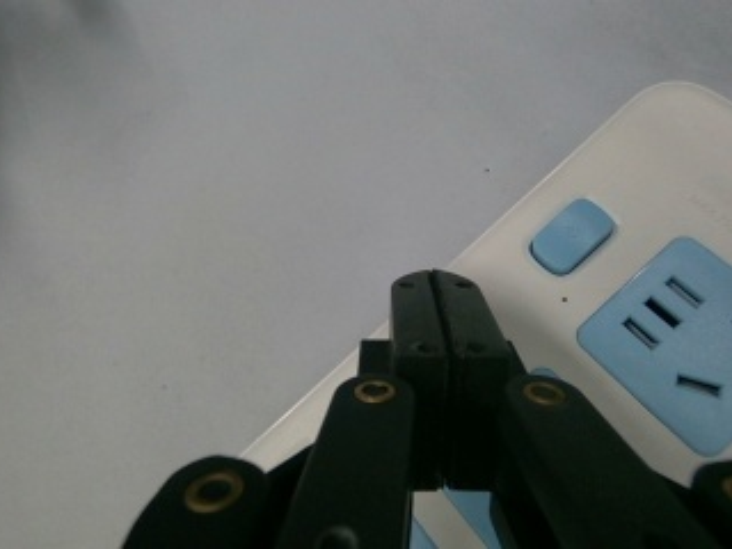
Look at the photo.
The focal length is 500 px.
> Compute the depth of the blue socket at x=703, y=344 in camera coordinates. Give it in cm. No need to be exact.
10
> What's the range from the camera to the spot at x=671, y=168, in cm? No need to be exact.
11
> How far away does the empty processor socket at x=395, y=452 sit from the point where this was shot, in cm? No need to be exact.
Not in frame.
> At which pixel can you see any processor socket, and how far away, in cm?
Not found.
